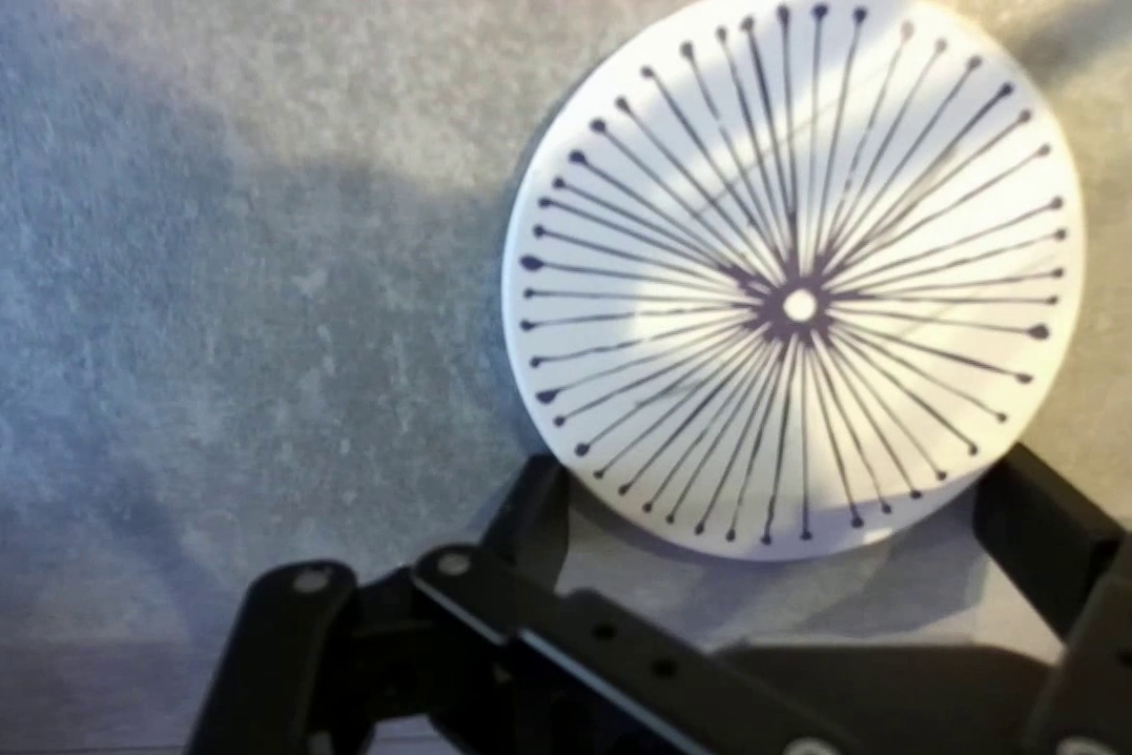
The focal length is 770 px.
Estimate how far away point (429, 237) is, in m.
0.137
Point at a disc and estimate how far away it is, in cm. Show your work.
Pixel: (793, 267)
Edges: (502, 275), (1082, 282)
Span in pixels = sqrt((1082 - 502)^2 + (282 - 275)^2) = 580 px
True span: about 10.4 cm
Depth = focal length * true span / span in pixels = 770 * 10.4 / 580 = 13.8 cm
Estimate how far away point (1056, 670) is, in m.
0.081
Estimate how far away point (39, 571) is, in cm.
15.5
